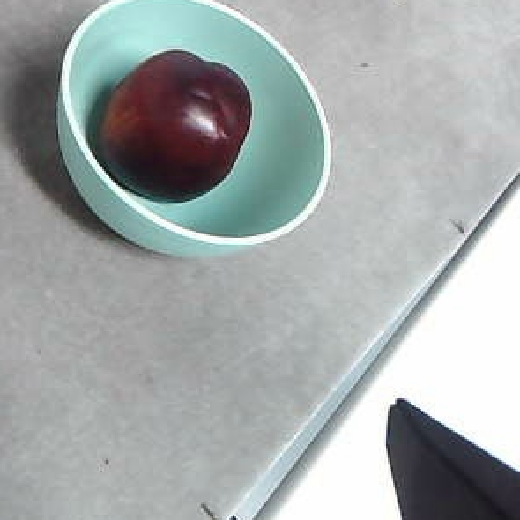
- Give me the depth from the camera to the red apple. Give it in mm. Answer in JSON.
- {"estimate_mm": 315}
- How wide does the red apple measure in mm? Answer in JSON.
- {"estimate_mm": 58}
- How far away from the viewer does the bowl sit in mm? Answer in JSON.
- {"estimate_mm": 354}
